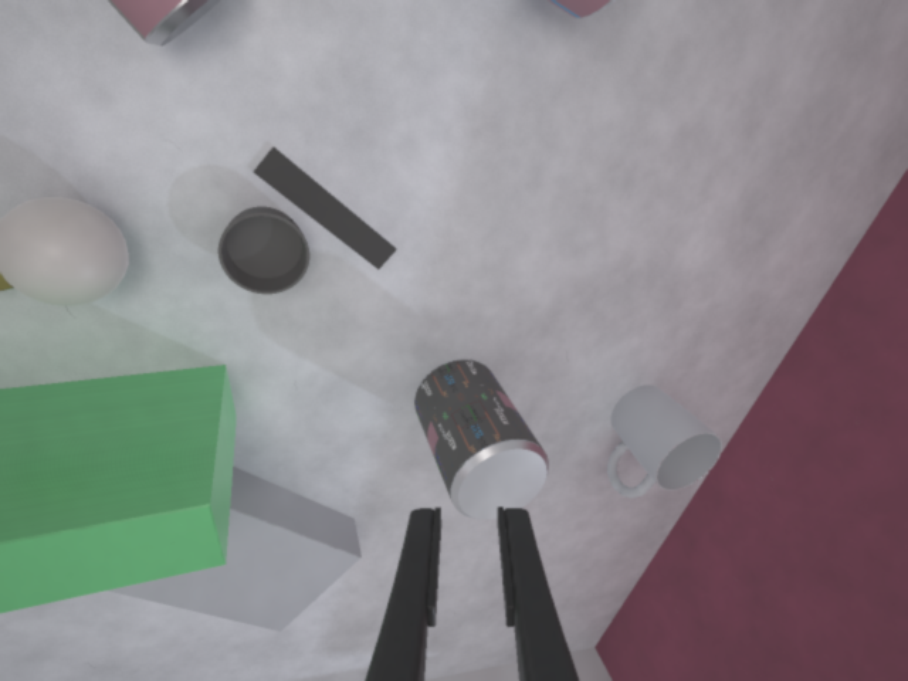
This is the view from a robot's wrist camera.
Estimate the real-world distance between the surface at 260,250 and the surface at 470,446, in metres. around 0.186 m
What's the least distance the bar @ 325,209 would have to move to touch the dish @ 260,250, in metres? around 0.008 m
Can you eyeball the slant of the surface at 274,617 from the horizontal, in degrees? around 0 deg
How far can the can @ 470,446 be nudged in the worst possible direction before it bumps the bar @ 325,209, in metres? around 0.100 m
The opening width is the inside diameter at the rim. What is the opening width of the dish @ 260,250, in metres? around 0.049 m
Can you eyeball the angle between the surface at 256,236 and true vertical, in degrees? around 90 deg
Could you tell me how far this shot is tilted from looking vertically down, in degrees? around 36 deg
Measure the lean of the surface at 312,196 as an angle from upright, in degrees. around 90 deg
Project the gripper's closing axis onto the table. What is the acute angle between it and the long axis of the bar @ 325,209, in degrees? around 48 deg
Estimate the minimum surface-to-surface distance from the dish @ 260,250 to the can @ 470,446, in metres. around 0.136 m
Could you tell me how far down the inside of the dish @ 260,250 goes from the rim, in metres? around 0.017 m
